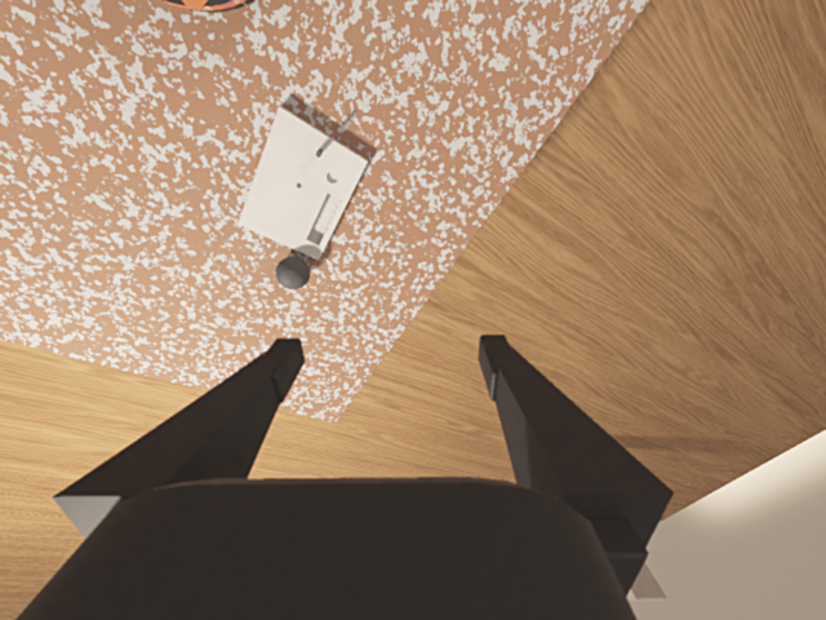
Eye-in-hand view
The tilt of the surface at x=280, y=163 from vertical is 90°.
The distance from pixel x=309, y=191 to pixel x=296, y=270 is 9.5 centimetres.
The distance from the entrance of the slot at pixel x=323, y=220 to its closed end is 1.1 centimetres.
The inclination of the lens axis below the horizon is 55°.
